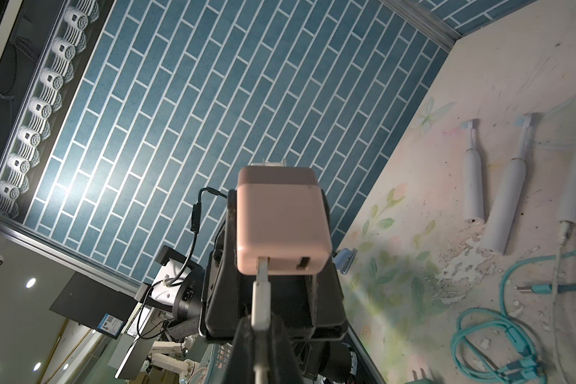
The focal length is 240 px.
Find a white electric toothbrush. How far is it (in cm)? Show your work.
Position in the image: (499, 224)
Edges: (491, 251), (531, 114)
Span in pixels = sqrt((531 - 491)**2 + (251 - 114)**2) = 143 px
Physical span ~ 21.7 cm
Distance = focal length * physical span / span in pixels = 240 * 21.7 / 143 = 36.4 cm
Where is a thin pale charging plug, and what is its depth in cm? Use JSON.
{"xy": [420, 383], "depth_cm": 32.7}
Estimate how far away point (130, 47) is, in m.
0.64
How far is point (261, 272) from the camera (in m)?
0.10
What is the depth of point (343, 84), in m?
0.68
